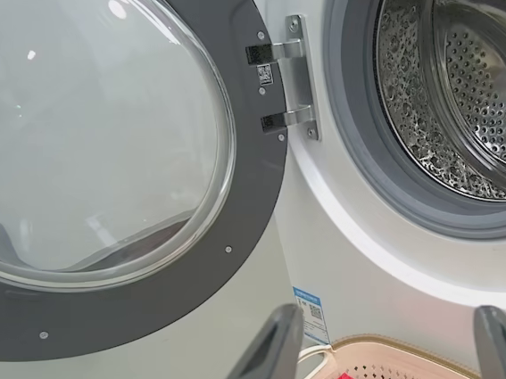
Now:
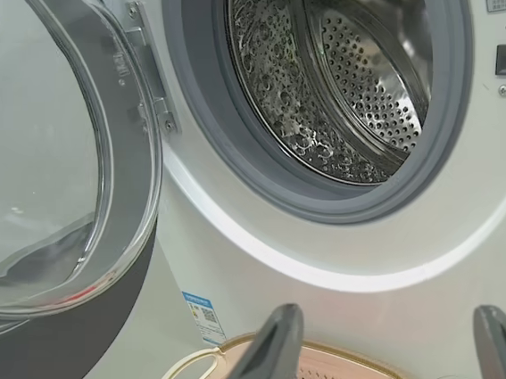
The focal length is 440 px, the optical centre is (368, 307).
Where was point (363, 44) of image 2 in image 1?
[487, 58]
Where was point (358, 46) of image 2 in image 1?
[481, 61]
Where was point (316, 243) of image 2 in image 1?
[439, 256]
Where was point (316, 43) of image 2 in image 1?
[439, 56]
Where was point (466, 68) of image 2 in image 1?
out of view
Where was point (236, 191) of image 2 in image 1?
[365, 198]
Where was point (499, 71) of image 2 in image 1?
out of view
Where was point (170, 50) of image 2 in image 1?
[323, 61]
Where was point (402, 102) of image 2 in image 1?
out of view
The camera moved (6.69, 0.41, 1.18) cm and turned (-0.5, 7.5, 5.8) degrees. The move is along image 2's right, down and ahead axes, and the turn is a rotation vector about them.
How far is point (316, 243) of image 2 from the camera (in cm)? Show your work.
In image 1: (439, 256)
Lens distortion: small
With the camera's turn undone = (439, 256) rotated by (0.5, -7.5, -5.8) degrees = (375, 249)
Parallax in x = 375 − 316 = 59 px
Pixels from centre = 375 − 368 = 7 px
Depth = (focal length × move right − pixels from centre × move ahead) ÷ parallax = (440 × 6.69 − 7 × 1.18) ÷ 59 = (2943.6 − 8.26) ÷ 59 = 2935.34 ÷ 59 = 49.8 cm
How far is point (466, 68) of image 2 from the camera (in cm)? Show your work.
In image 1: out of view, so can't triangulate
Depth by eye ≈ 32.6 cm
